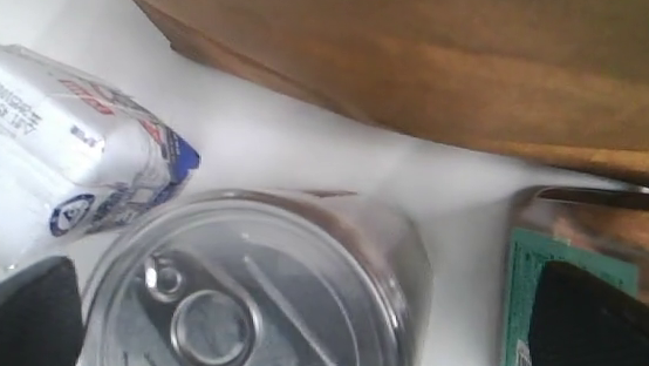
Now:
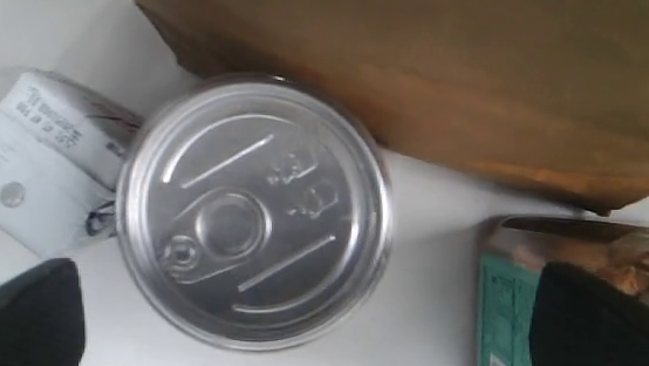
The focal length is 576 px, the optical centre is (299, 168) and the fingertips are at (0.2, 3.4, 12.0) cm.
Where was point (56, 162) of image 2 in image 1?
[12, 151]
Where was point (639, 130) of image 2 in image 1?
out of view
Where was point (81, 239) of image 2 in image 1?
[45, 241]
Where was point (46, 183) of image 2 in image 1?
[1, 177]
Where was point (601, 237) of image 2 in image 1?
out of view
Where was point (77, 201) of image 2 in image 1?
[38, 196]
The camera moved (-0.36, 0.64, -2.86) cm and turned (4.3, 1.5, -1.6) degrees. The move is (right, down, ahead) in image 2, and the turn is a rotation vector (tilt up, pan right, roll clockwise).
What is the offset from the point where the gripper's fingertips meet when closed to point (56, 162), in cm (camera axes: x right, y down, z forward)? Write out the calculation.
In image 1: (12, 151)
Lens distortion: small
Corrected for the turn = (12, 151) rotated by (-4.3, -1.5, 1.6) degrees = (-7, 186)
Shift in x = -7 − 56 = -63 px
Pixels from centre = -7 − 299 = -306 px
Depth = (focal length × move right − pixels from centre × move ahead) ÷ shift = (576 × (-0.36) − (-306) × (-2.86)) ÷ (-63) = (-207.36 − 875.16) ÷ (-63) = -1082.52 ÷ (-63) = 17.2 cm
Right of the camera = (x − centre x) × depth ÷ focal length = (56 − 299) × 17.2 ÷ 576 = -7.3 cm
Down from the camera = (y − centre y) × depth ÷ focal length = (162 − 168) × 17.2 ÷ 576 = -0.2 cm
From the fingertips = (right, down, depth) − fingertips = (-7.3, -0.2, 17.2) − (0.2, 3.4, 12.0) = (-7.5, -3.6, 5.2) cm
Between the fingers? no
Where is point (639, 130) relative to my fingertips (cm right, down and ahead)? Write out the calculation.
In image 1: out of view, so can't triangulate
Depth by eye ≈ 12.6 cm
Right of the camera = (x − centre x) × depth ÷ focal length = (639 − 299) × 12.6 ÷ 576 = 7.4 cm
Down from the camera = (y − centre y) × depth ÷ focal length = (130 − 168) × 12.6 ÷ 576 = -0.8 cm
From the fingertips = (right, down, depth) − fingertips = (7.4, -0.8, 12.6) − (0.2, 3.4, 12.0) = (7.2, -4.2, 0.6) cm
Between the fingers? no
